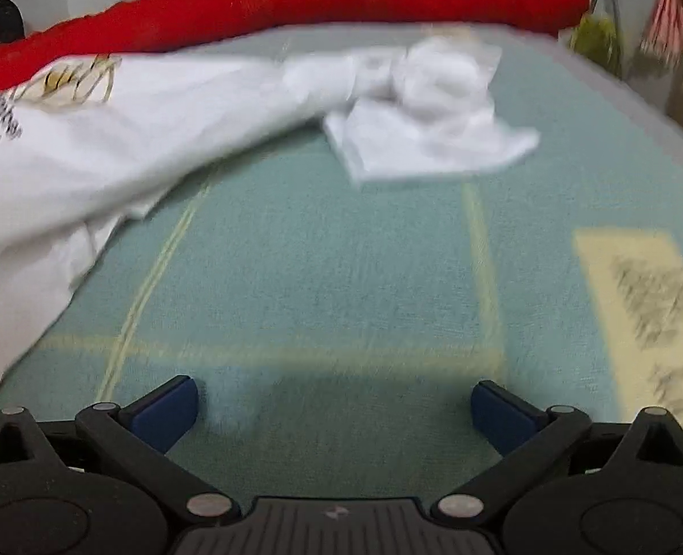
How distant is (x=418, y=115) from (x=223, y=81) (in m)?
0.124

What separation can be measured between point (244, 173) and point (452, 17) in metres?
0.549

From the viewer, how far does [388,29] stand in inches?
22.53

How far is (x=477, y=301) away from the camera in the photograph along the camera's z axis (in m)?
0.174

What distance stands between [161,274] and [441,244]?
5.37 inches

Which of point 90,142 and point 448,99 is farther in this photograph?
point 448,99

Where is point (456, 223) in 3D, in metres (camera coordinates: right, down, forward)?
(0.059, -0.028, 0.213)

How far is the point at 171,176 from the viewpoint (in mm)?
213

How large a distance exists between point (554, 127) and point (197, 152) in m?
0.272

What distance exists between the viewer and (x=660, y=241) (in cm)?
19.5

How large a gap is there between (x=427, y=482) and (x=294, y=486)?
0.042 metres

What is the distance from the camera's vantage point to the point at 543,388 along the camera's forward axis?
14.3cm

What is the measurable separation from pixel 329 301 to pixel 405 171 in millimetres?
99

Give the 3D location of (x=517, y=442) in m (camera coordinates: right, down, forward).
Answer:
(0.045, 0.042, 0.097)

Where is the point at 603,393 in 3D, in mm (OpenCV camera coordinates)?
(101, 44, 138)

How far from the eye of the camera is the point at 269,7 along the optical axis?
0.573 meters

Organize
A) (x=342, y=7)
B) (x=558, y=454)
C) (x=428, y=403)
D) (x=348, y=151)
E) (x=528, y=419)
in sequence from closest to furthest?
(x=558, y=454) → (x=528, y=419) → (x=428, y=403) → (x=348, y=151) → (x=342, y=7)

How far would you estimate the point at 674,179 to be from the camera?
0.805ft

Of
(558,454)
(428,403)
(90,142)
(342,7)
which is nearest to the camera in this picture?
(558,454)

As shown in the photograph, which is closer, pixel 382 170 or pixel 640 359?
pixel 640 359

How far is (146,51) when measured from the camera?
23.22 inches

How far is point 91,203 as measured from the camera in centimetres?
18.7

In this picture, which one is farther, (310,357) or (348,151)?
(348,151)
